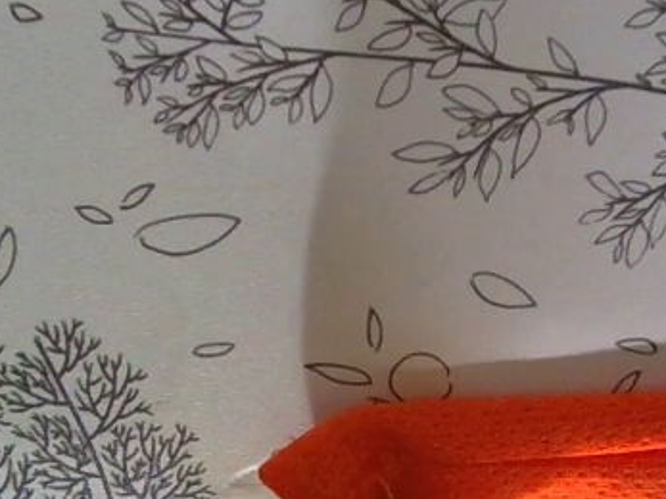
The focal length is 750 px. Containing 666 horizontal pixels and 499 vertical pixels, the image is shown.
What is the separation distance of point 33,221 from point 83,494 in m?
0.035

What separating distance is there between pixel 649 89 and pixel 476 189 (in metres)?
0.021

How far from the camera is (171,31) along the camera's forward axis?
78mm

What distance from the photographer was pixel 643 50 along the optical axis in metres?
0.078

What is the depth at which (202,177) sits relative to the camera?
82 mm

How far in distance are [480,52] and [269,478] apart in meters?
0.055

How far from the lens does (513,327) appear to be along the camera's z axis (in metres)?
0.086

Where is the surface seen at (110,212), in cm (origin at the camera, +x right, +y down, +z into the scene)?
(-2.4, -0.4, 8.3)

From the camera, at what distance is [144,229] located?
3.28 inches

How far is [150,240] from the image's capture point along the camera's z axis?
0.084 metres

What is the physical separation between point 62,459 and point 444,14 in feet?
0.223

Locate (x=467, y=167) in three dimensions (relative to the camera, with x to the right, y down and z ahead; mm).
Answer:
(15, -9, 81)

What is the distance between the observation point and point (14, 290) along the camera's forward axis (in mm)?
85

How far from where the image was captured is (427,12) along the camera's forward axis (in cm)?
7.7

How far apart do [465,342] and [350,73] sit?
0.109 feet

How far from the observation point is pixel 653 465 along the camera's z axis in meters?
0.089

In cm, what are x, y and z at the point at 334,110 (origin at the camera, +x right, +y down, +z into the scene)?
(0.0, -1.5, 8.0)
